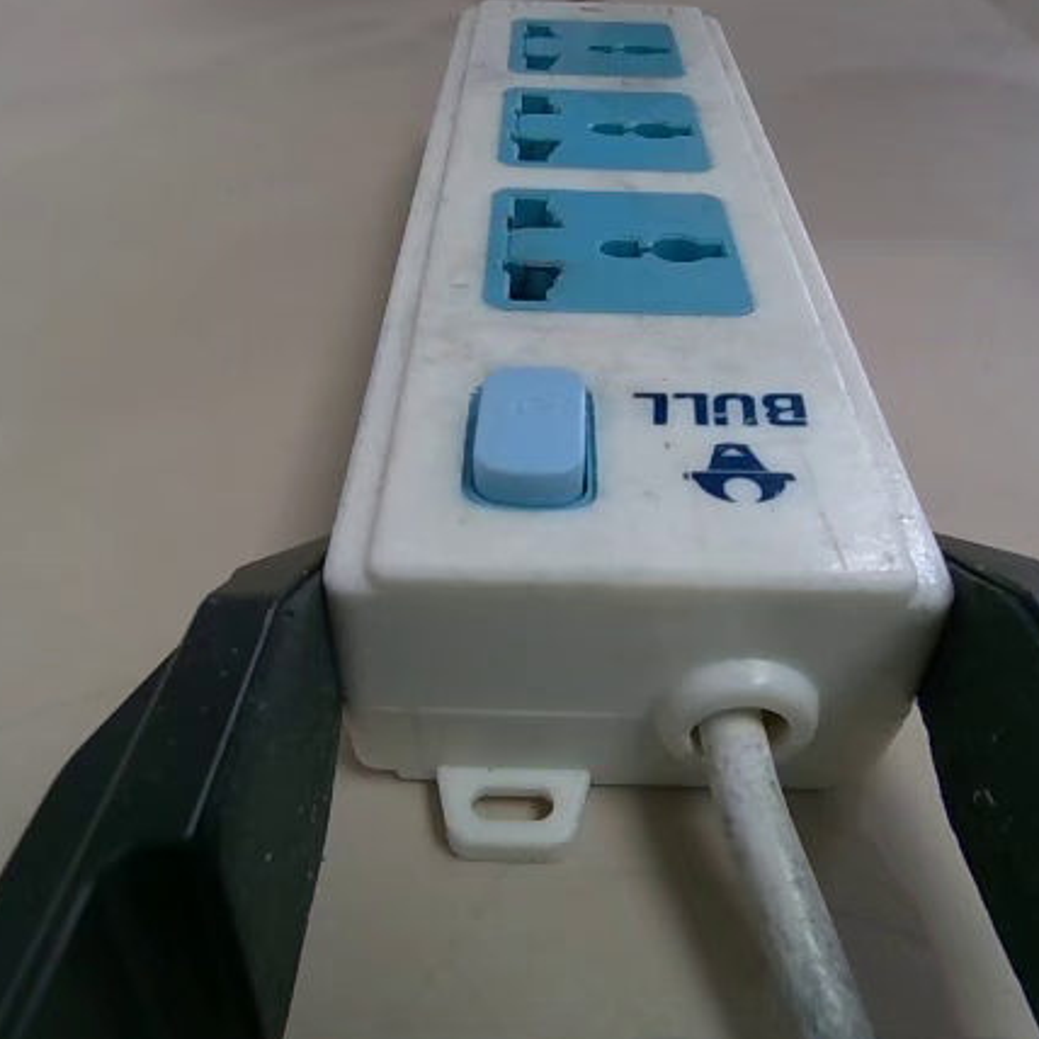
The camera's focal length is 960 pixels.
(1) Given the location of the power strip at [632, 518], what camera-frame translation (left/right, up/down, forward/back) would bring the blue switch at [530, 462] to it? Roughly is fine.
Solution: 1cm right, 1cm down, 0cm back
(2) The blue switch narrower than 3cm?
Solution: yes
